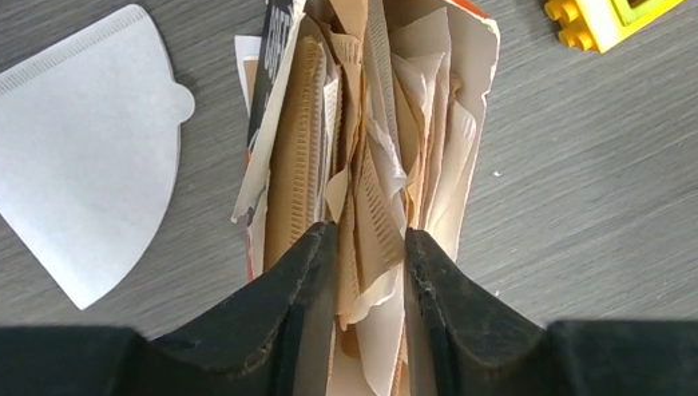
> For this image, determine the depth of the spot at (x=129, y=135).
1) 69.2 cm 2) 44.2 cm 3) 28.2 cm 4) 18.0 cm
3
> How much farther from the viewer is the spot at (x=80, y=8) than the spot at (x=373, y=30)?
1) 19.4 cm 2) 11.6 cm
2
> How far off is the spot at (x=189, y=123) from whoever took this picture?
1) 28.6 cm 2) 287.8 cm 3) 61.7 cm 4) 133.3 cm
1
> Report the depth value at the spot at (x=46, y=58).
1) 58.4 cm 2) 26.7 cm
2
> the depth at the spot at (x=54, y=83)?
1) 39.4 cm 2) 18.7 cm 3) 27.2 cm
3
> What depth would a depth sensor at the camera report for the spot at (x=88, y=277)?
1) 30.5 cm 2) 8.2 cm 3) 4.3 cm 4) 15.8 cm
1
